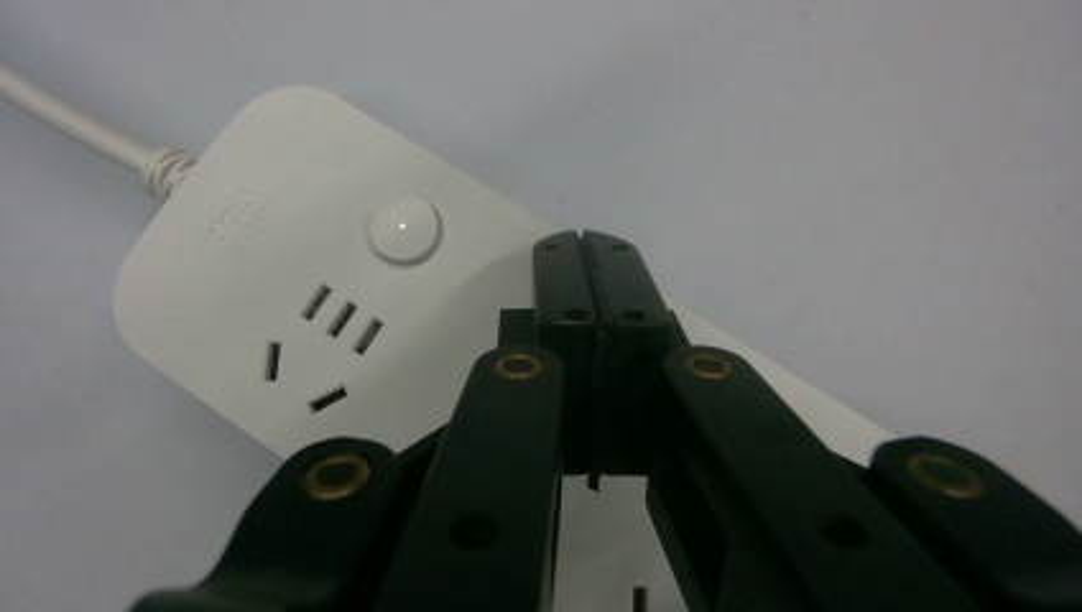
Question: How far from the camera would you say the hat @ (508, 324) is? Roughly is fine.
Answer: Not visible

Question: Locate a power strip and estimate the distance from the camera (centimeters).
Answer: (253, 294), 11 centimeters

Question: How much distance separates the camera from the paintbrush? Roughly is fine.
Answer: Not in the image

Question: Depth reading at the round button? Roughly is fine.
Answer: 11 centimeters

